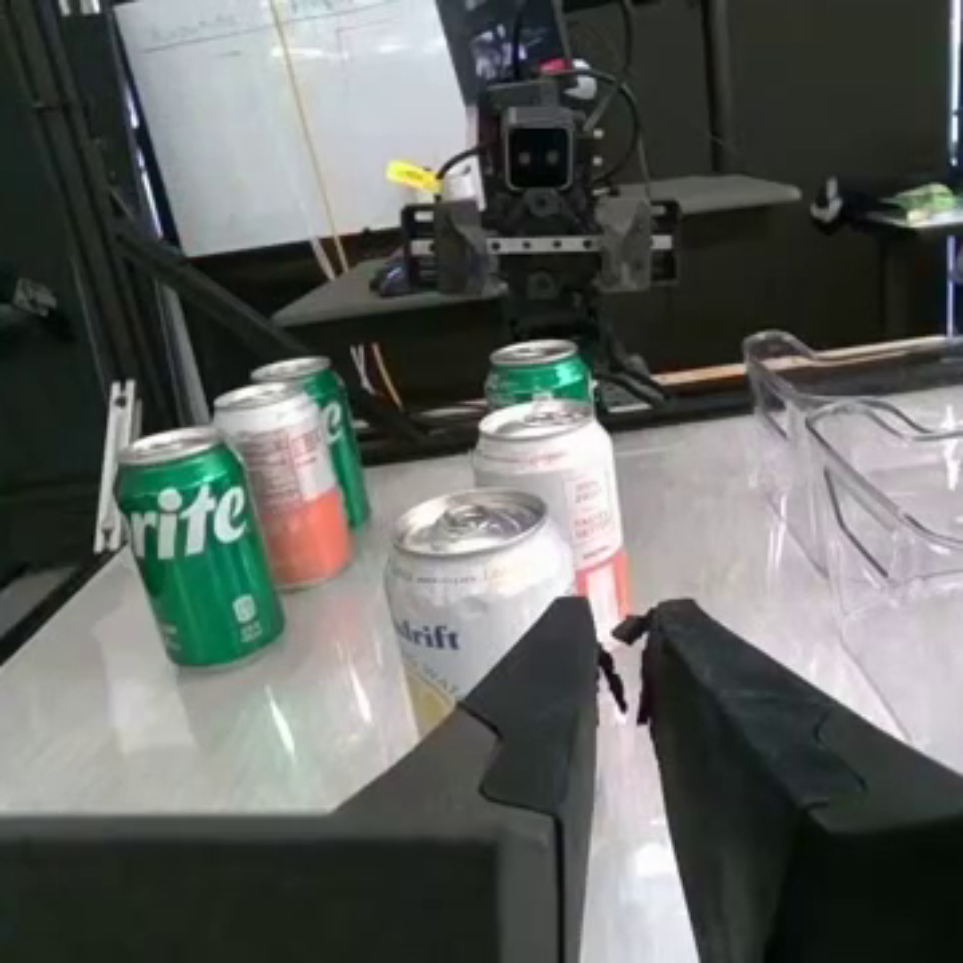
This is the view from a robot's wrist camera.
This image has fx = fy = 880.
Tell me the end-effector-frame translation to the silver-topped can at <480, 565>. left: 3.2 cm, down: 6.6 cm and forward: 15.5 cm
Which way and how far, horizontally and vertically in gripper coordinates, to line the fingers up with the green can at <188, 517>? left: 19.0 cm and down: 11.2 cm
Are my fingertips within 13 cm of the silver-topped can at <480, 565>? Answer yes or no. no
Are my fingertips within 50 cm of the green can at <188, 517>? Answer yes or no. yes
